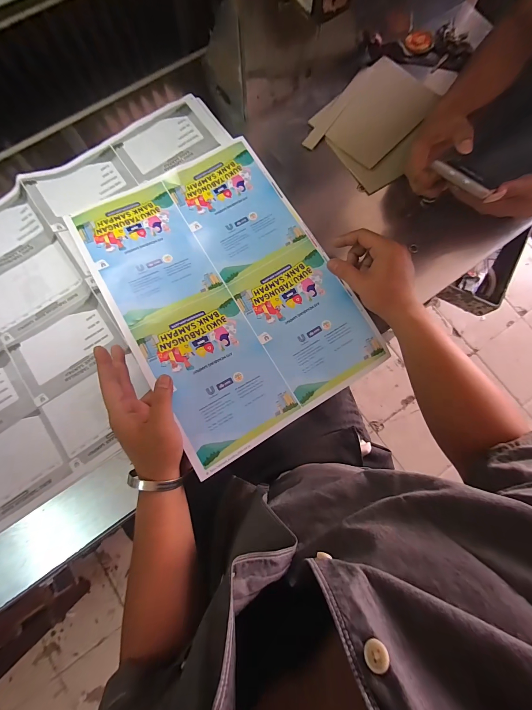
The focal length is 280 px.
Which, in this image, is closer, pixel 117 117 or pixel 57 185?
pixel 57 185

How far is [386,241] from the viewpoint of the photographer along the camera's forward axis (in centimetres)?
36.3

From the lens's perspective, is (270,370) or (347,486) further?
(270,370)

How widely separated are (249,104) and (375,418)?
1.12 meters

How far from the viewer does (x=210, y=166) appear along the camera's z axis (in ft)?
1.52

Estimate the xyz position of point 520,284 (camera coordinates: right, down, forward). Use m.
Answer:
(1.118, -0.312, 1.227)

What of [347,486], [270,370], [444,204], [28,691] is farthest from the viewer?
[28,691]

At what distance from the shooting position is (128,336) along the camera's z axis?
0.38 meters

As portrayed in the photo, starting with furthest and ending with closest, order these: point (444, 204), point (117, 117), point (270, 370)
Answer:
point (117, 117)
point (444, 204)
point (270, 370)

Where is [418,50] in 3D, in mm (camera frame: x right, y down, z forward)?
(271, -542, 496)

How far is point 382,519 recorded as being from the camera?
0.24m

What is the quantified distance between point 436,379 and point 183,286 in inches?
14.96

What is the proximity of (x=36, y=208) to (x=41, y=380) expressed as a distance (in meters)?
0.26

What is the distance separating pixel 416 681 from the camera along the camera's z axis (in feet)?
0.42

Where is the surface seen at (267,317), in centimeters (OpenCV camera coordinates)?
(0.2, -5.8, 42.4)

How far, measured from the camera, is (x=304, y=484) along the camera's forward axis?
13.72 inches

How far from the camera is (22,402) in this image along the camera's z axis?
39.3 cm

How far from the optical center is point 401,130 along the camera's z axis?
46.3 centimetres

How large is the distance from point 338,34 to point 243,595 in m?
0.79

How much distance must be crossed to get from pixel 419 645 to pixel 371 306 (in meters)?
0.34

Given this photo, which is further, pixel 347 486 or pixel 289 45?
pixel 289 45

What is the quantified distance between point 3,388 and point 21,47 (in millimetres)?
540

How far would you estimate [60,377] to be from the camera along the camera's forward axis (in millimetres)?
397
